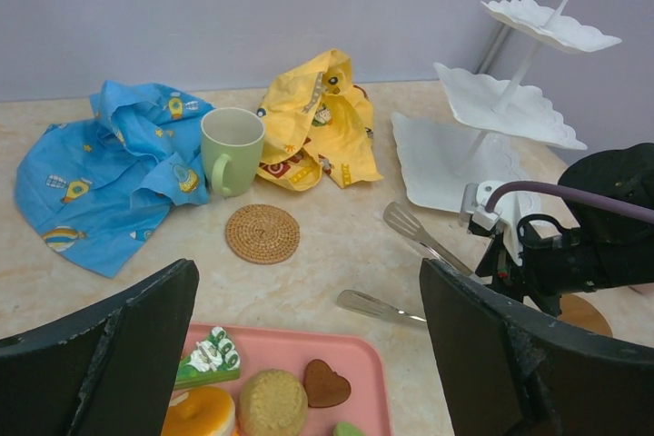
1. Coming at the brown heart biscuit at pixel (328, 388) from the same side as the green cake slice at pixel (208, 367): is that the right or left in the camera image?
left
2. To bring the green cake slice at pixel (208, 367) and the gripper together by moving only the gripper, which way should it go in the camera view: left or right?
left
